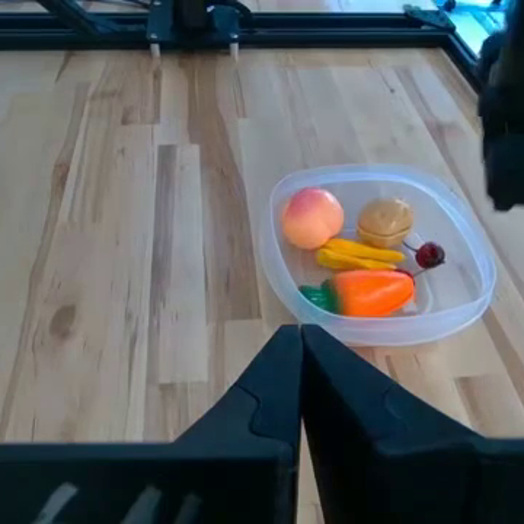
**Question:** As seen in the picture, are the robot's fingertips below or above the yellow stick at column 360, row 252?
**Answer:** below

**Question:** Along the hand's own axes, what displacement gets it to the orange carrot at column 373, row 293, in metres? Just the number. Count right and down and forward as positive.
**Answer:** [0.079, 0.092, 0.237]

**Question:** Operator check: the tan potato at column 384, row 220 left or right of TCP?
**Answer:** right

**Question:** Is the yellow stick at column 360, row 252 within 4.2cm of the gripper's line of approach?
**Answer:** no

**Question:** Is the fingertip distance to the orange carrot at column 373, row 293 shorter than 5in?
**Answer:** no

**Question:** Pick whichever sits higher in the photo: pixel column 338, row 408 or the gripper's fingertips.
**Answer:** the gripper's fingertips

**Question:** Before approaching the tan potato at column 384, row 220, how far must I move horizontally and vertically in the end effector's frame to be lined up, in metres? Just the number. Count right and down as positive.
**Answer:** [0.098, 0.049]

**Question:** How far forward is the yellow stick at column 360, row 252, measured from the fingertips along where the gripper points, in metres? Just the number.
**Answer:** 0.279

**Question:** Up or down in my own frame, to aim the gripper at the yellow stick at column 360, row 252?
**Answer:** down

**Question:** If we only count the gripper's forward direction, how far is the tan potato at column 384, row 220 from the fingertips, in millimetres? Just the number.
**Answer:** 293

